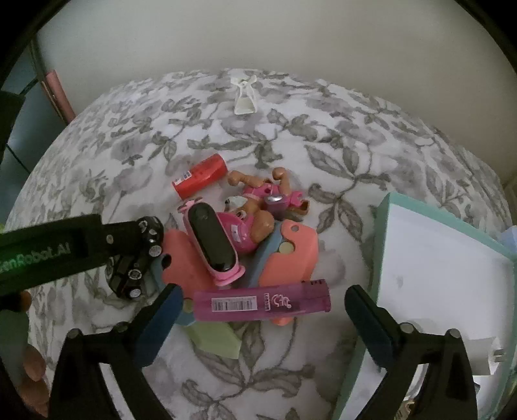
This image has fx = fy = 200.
How long is it, the red tube? Round it. Don't use digits.
five centimetres

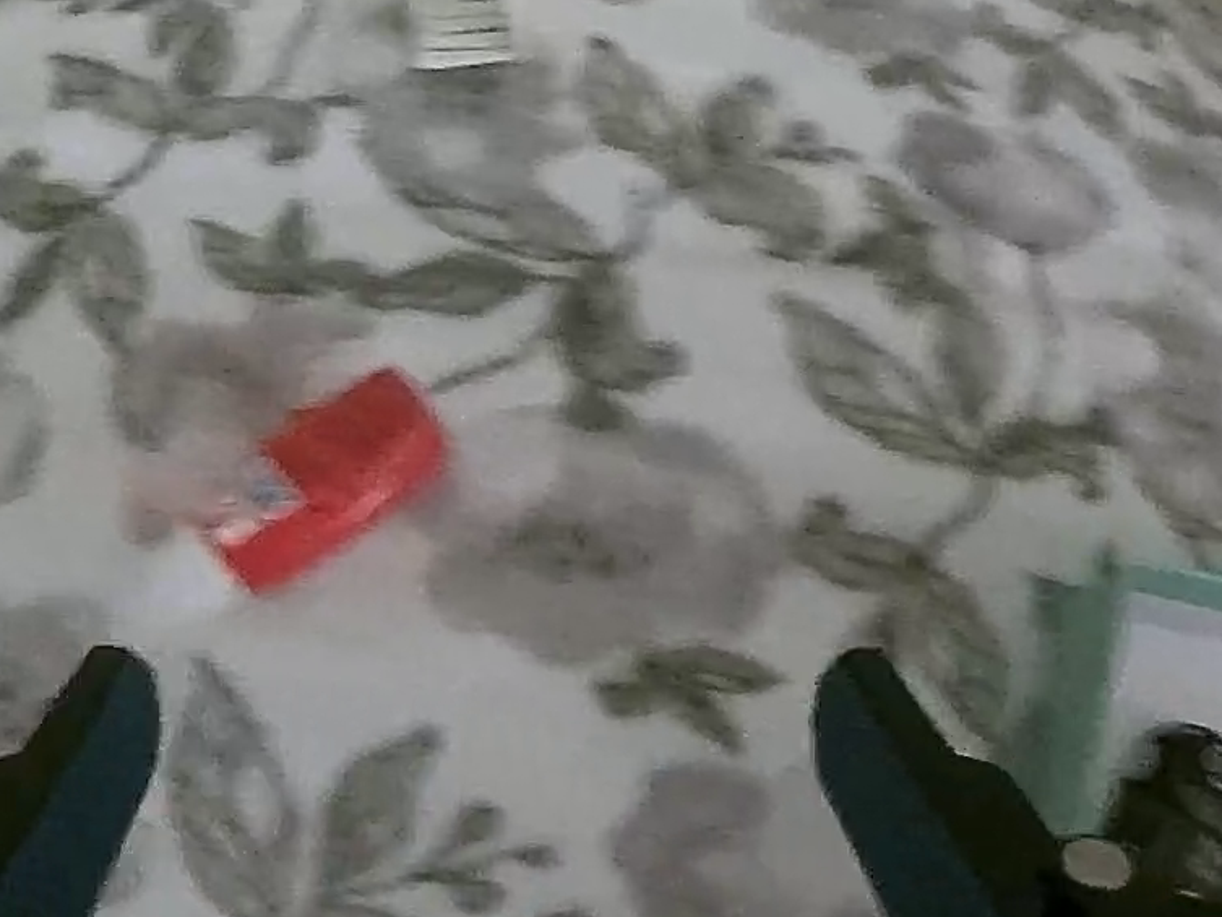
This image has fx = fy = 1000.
How long is it, the small red packet? Round it. Don't use digits.
five centimetres

